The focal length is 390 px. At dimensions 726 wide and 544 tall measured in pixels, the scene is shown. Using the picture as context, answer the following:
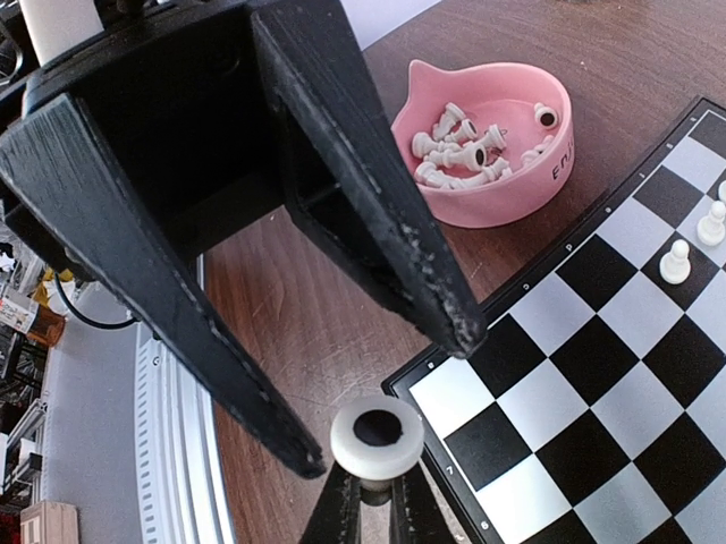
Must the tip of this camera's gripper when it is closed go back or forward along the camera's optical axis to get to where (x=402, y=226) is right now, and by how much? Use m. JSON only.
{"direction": "back", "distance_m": 0.030}

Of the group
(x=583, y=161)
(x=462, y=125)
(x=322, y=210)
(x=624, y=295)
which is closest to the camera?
(x=322, y=210)

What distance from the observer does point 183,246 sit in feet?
0.352

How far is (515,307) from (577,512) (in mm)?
104

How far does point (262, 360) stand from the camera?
280mm

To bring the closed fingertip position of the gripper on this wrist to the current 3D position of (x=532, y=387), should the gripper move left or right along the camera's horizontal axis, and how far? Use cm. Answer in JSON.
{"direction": "right", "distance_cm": 7.4}

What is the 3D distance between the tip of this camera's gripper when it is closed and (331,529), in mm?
33

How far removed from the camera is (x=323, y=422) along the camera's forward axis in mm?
228

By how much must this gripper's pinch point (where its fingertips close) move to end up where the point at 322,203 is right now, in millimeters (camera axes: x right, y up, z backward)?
(-14, 73, -14)

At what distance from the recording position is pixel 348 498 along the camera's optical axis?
0.072 metres

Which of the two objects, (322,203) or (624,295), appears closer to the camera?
(322,203)

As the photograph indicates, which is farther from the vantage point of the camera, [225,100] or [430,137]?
[430,137]

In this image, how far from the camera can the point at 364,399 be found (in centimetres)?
8.2

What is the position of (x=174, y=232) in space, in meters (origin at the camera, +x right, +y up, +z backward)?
(-0.057, 0.011, -0.102)

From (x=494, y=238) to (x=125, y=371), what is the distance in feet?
1.403

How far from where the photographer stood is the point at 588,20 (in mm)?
277

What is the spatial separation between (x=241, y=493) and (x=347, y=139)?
26.1 cm

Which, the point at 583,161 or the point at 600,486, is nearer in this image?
the point at 600,486

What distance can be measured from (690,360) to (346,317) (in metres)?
0.206

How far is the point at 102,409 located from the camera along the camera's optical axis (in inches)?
15.12

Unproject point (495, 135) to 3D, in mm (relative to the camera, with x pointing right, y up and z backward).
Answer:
(83, 88, -235)

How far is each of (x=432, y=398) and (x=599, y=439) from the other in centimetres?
8.4

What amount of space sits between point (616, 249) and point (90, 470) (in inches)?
22.21

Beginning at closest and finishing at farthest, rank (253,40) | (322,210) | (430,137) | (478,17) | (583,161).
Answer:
(253,40), (322,210), (583,161), (430,137), (478,17)

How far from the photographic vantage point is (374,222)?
2.62 inches

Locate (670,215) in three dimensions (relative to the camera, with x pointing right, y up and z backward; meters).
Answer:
(0.157, 0.028, -0.156)

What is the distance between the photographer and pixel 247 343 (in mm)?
299
